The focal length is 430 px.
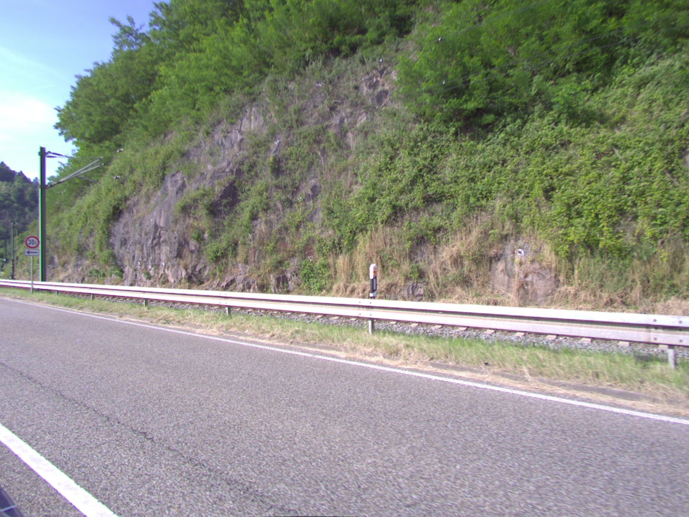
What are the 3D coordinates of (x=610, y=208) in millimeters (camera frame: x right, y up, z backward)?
(7529, 1379, -12802)

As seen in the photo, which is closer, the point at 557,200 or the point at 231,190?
the point at 557,200

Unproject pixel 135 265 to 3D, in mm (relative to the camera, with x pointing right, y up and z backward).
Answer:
(-14124, -438, -28026)

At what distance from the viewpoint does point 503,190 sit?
14512 millimetres

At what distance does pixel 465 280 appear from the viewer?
15.2 meters

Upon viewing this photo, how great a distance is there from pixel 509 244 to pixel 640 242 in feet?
11.2

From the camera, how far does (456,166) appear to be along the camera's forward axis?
16.0 metres

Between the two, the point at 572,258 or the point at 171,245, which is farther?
the point at 171,245

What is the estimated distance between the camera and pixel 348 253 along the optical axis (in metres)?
18.2

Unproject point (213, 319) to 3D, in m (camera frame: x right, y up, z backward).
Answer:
(-2.94, -1.34, -9.42)

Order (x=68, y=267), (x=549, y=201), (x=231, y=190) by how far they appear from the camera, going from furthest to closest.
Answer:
(x=68, y=267) → (x=231, y=190) → (x=549, y=201)

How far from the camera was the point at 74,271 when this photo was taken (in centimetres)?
3531

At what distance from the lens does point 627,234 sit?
1265cm

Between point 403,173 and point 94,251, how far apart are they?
25.6 meters

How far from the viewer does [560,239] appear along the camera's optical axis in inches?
521

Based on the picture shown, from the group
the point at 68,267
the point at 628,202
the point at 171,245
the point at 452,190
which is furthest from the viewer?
the point at 68,267

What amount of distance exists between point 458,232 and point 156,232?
1994cm

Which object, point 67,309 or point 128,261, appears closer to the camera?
point 67,309

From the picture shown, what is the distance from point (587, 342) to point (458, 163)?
9332 mm

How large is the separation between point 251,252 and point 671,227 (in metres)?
16.2

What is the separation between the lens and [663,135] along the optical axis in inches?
492

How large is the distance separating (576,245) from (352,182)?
367 inches

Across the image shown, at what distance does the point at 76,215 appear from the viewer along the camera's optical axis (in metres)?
38.8
